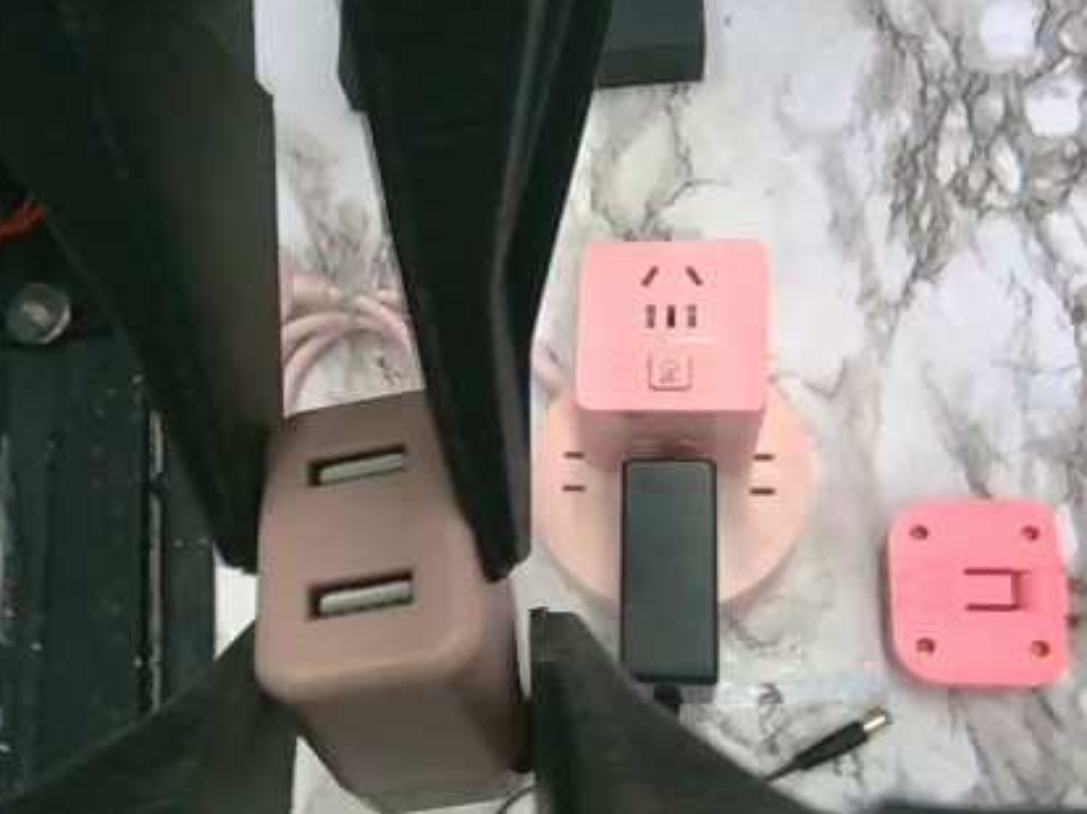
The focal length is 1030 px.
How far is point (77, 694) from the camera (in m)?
0.41
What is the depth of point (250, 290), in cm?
12.7
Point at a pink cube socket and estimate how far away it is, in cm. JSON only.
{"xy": [670, 332], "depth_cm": 32.2}
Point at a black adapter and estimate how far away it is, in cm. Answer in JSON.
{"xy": [670, 560], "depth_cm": 31.6}
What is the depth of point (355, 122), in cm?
47.2
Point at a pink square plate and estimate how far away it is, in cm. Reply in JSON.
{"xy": [975, 592], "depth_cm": 35.1}
